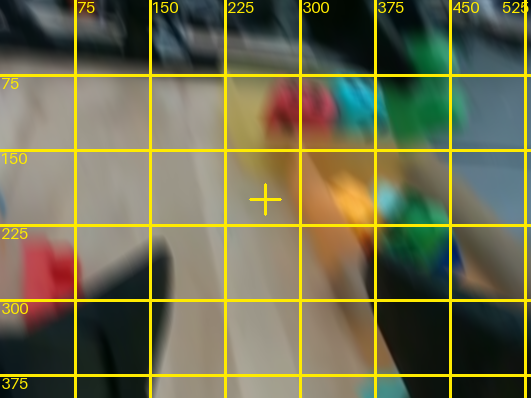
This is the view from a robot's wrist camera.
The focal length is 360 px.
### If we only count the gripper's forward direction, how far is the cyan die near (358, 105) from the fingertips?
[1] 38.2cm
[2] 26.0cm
1

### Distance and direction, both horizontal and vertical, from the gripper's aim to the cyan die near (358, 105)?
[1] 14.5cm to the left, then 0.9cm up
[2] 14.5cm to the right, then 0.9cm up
2

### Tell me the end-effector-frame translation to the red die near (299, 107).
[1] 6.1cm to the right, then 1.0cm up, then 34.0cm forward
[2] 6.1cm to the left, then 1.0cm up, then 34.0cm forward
1

